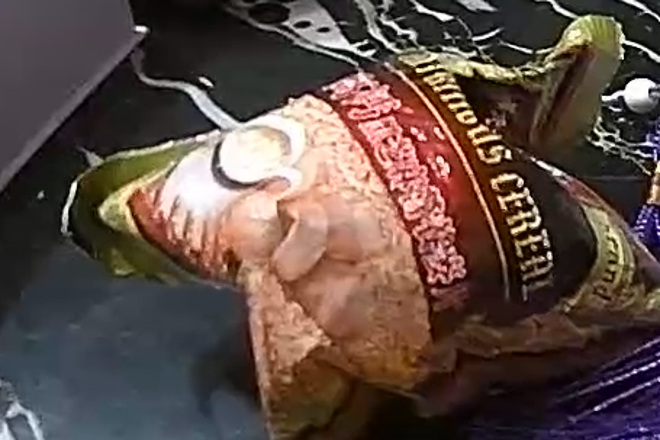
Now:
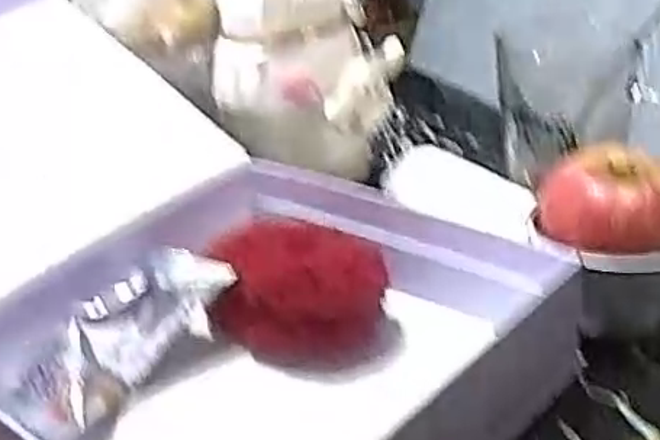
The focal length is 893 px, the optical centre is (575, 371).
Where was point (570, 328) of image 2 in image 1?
out of view
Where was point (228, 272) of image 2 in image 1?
out of view
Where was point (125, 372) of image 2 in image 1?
out of view
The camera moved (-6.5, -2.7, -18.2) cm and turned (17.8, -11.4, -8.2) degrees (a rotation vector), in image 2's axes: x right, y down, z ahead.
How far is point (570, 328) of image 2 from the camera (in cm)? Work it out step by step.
Same point in image 1: out of view, so can't triangulate
Depth by eye ≈ 40.4 cm
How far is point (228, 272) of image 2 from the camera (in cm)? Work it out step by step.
Same point in image 1: out of view, so can't triangulate
Depth by eye ≈ 40.5 cm
